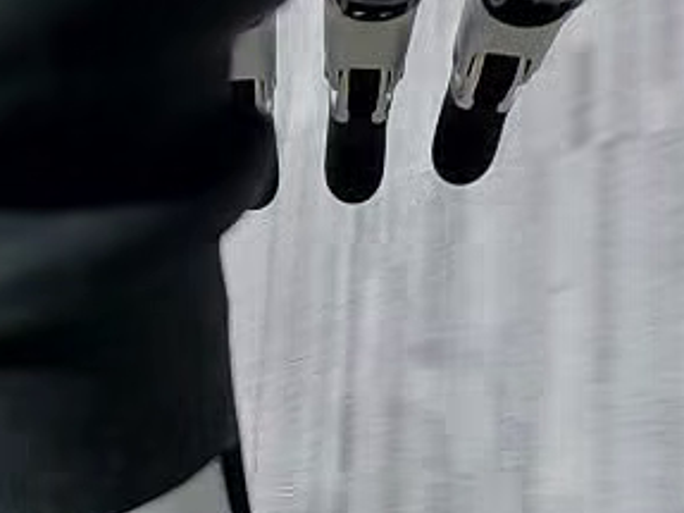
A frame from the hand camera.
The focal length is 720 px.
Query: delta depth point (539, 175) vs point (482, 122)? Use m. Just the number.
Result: 0.444
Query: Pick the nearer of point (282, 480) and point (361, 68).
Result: point (361, 68)
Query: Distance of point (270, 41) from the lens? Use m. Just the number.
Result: 0.127
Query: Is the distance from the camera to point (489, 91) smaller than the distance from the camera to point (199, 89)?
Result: nope
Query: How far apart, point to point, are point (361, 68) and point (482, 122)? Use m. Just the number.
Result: 0.033
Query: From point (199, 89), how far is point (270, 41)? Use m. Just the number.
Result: 0.077
